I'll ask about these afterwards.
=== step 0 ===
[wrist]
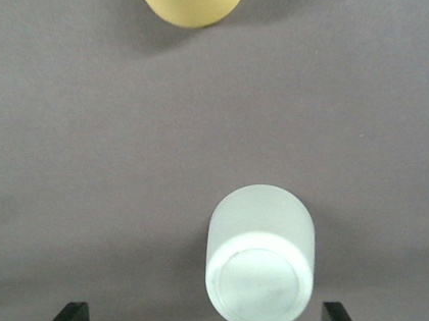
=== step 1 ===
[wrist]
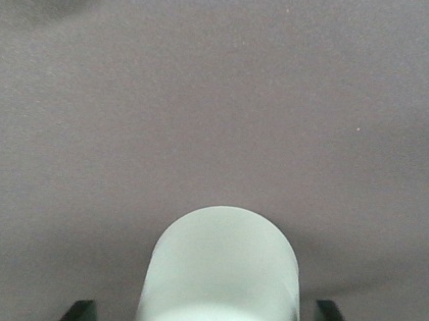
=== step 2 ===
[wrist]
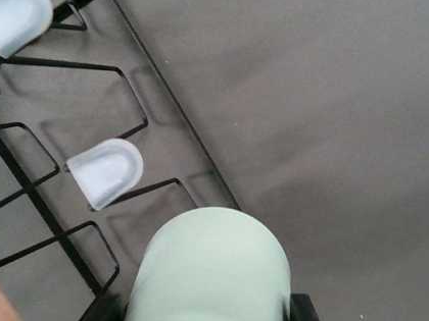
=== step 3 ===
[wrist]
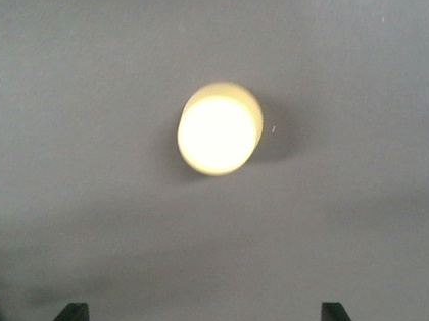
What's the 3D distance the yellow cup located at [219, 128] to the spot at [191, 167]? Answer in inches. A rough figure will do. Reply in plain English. That's roughly 4 inches.
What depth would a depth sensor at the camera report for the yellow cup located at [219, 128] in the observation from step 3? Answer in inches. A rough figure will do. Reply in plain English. Its depth is about 11 inches.
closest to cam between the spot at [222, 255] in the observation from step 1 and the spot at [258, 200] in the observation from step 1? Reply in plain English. The spot at [222, 255] in the observation from step 1 sits closer.
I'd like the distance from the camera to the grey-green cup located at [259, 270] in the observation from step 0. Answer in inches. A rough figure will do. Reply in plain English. Around 8 inches.
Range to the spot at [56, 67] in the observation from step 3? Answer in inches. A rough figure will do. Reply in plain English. Roughly 14 inches from the viewpoint.
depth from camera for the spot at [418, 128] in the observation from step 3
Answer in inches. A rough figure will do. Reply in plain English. It's roughly 14 inches from the lens.
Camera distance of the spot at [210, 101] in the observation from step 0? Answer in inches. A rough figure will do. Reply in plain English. Maybe 11 inches.
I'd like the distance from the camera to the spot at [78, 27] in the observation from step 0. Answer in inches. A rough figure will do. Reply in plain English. Roughly 11 inches from the viewpoint.
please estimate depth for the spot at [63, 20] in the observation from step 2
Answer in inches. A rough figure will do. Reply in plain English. 11 inches, roughly.
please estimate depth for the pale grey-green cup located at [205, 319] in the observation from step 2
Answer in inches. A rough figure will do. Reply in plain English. It's 5 inches away.
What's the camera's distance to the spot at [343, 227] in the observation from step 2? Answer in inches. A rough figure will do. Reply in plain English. I'd say 12 inches.
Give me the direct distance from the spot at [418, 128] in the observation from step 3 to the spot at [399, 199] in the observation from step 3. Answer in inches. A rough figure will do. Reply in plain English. Estimated: 3 inches.
